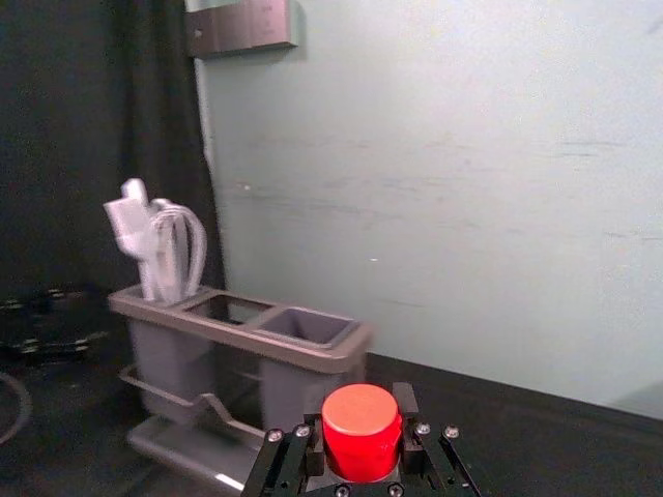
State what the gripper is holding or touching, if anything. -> The gripper is holding a red cylindrical object.
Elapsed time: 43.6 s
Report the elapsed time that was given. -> 43.6 s
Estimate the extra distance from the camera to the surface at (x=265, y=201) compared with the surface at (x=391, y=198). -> The surface at (x=265, y=201) is 13.9 cm farther back.
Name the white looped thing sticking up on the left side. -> A bundled white cable
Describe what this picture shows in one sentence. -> A gripper holds a red cylindrical object in front of a grey holder with compartments, one with a white coiled cable in it, on a black surface beside a pale wall and a dark curtain.
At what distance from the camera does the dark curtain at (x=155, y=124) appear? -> It's 91.8 cm away.
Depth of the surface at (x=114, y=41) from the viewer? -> About 83.0 cm.
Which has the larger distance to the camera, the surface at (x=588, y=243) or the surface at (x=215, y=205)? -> Probably the surface at (x=215, y=205).
